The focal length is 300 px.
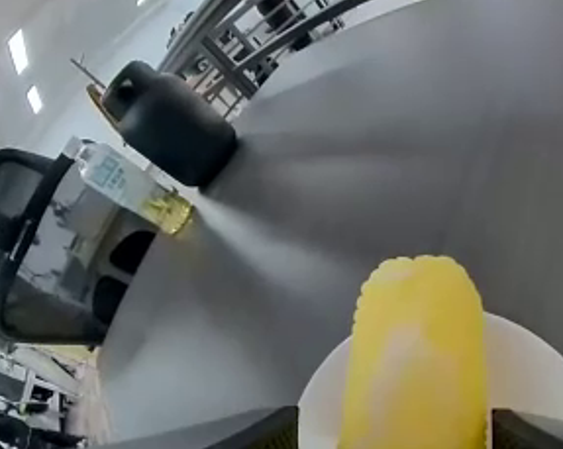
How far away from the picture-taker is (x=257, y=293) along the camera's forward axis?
234mm

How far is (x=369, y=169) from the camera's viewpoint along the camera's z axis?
0.725 ft

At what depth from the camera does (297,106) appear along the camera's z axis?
393 millimetres

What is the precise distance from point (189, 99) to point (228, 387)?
37.2 cm

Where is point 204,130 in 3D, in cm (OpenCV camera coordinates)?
(-10.8, -12.9, 43.2)

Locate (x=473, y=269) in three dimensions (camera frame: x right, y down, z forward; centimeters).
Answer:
(9.1, 2.0, 12.2)

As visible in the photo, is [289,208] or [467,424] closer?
[467,424]

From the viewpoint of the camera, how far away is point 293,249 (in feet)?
0.76

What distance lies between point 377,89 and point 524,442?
31.1 cm

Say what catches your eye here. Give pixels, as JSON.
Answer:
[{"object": "small white plate", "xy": [550, 365]}]

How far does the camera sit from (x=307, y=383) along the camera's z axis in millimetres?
158

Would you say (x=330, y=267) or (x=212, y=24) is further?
(x=212, y=24)

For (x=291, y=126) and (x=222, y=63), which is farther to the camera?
(x=222, y=63)

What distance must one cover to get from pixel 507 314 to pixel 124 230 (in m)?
0.76

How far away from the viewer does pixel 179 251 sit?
39.9 cm

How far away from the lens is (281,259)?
0.23 m

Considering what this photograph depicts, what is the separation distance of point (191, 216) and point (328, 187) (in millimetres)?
250

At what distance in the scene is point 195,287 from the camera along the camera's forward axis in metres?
0.32
